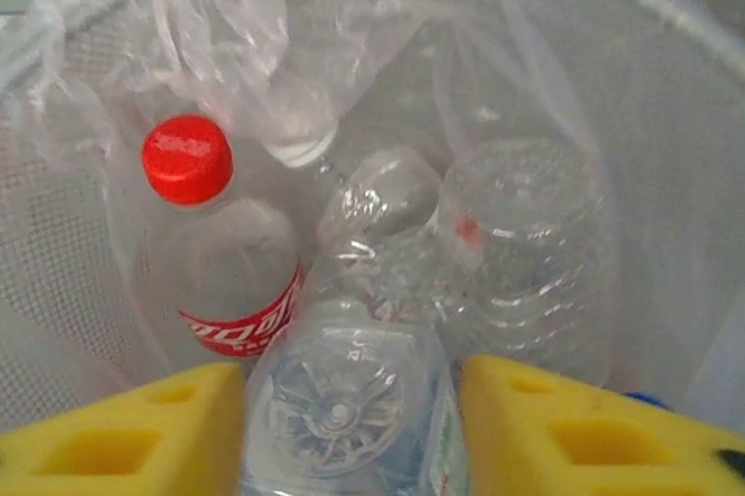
Which thirds line would the bottle at (223, 266) have to cross the centre of the frame to reach: left or right?
Answer:
right
Reading the image line by line, starting at the top like a page of text, which of the bottle at (223, 266) or the red cap at (187, 162) comes earlier?
Answer:
the red cap
